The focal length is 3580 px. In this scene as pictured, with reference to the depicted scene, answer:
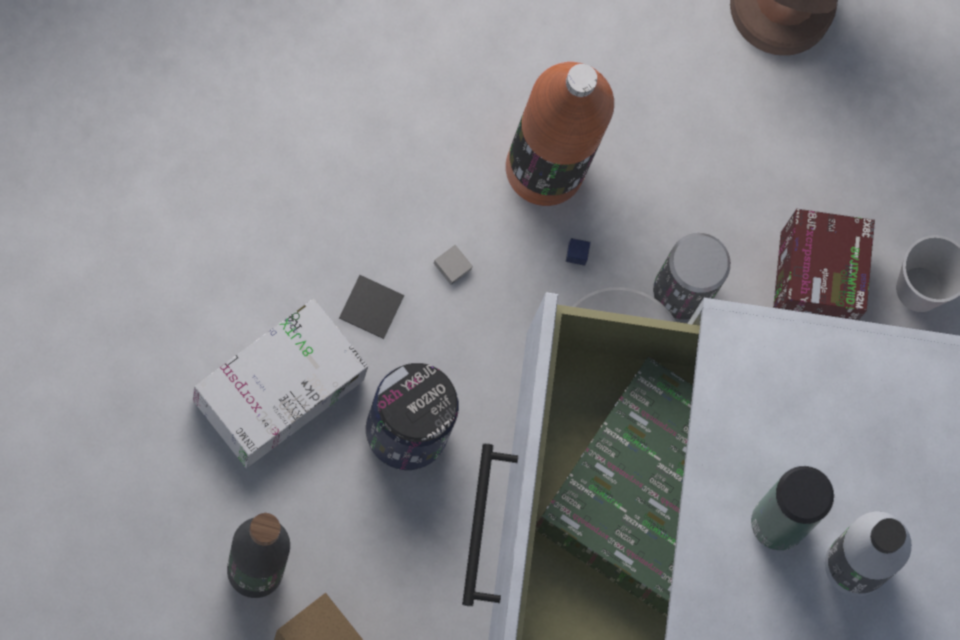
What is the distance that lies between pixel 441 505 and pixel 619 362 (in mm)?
383

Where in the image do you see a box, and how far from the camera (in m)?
[279, 383], 3.766 m

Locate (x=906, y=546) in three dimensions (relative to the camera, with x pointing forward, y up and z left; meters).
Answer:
(3.211, -0.203, -0.383)

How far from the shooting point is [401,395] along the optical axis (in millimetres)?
3698

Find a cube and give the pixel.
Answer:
(578, 251)

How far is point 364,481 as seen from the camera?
3815mm

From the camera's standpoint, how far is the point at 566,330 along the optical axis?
345.1 cm

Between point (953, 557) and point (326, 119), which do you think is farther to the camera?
point (326, 119)

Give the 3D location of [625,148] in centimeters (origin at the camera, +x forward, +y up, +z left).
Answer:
(394.0, 18.9, -16.0)

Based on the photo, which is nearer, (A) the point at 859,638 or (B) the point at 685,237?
(A) the point at 859,638

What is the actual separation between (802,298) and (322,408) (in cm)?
52.6

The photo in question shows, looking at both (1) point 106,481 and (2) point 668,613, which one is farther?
(1) point 106,481

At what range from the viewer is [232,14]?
3931 millimetres

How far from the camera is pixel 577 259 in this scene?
3.882m

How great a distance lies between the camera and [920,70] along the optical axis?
3.999 metres

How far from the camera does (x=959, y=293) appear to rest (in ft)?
12.625

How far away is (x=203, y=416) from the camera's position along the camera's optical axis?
381.4cm

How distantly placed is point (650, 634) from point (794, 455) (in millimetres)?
245

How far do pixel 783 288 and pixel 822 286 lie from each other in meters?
0.050
